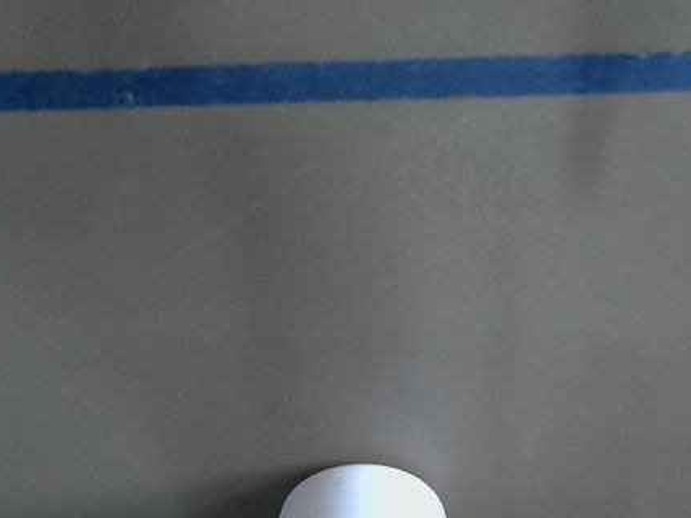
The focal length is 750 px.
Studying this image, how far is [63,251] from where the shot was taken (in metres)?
0.206

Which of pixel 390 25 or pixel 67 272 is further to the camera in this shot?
pixel 67 272

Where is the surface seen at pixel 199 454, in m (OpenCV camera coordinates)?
(-0.049, 0.065, 0.253)

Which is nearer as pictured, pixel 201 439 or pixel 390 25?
pixel 390 25

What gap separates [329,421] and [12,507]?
0.407ft

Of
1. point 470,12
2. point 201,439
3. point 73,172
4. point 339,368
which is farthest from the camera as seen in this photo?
point 201,439

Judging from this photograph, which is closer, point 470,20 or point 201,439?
point 470,20

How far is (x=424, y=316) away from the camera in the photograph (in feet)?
0.701

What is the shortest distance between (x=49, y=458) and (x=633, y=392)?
193 millimetres

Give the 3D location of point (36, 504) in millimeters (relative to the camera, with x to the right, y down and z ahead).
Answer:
(-110, 87, 272)

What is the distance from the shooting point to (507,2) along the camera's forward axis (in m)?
0.161

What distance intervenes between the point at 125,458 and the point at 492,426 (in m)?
0.123

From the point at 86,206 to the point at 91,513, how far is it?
0.133 meters

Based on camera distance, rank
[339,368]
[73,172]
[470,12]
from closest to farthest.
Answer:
[470,12], [73,172], [339,368]

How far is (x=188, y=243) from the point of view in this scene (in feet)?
0.664

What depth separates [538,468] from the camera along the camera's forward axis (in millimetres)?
252

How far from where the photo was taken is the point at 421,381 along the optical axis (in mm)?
229

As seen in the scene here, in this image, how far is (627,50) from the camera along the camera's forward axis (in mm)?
166

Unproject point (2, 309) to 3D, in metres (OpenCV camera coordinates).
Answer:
(-0.097, 0.015, 0.219)

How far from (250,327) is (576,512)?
0.463 ft

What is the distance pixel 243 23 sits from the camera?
167 millimetres

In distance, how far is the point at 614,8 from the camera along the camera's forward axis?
0.160 meters

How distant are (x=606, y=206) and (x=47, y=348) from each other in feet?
0.539
